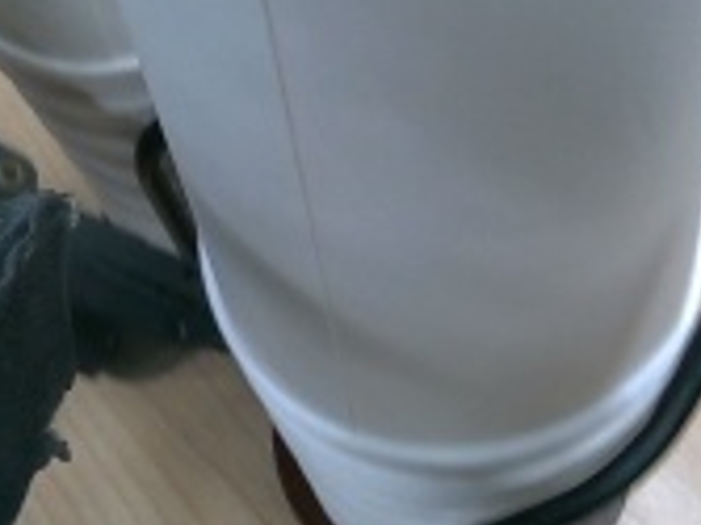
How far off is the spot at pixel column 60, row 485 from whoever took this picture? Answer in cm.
29.3
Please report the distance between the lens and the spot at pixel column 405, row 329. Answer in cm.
11.7
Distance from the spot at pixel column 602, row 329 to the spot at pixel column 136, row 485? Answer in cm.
20.3
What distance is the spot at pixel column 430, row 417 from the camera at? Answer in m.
0.136
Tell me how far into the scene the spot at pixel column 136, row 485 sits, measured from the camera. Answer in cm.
29.1
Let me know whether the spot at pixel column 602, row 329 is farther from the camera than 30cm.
No
